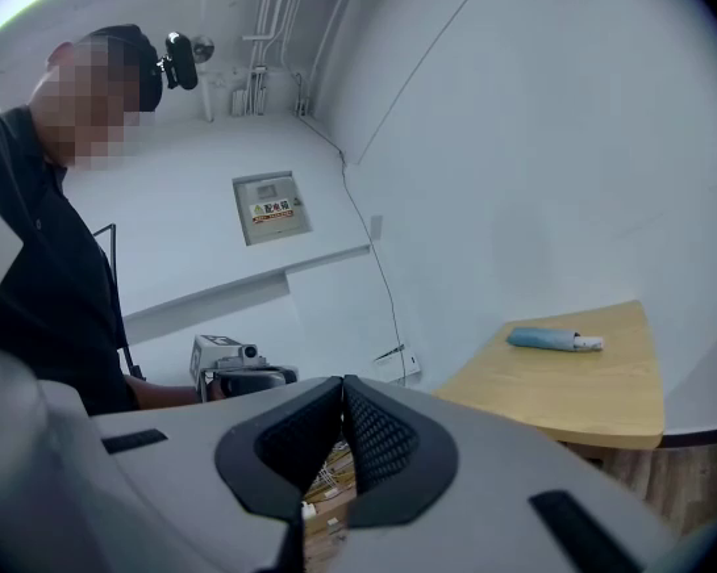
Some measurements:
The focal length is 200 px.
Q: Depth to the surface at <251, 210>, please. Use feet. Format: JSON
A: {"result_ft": 4.2}
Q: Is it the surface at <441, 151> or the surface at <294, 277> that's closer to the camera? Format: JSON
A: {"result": "surface at <441, 151>"}
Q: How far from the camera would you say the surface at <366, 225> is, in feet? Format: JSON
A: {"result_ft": 5.1}
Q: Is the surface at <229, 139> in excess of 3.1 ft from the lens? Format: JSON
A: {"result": true}
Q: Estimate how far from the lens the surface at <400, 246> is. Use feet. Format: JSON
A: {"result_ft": 4.6}
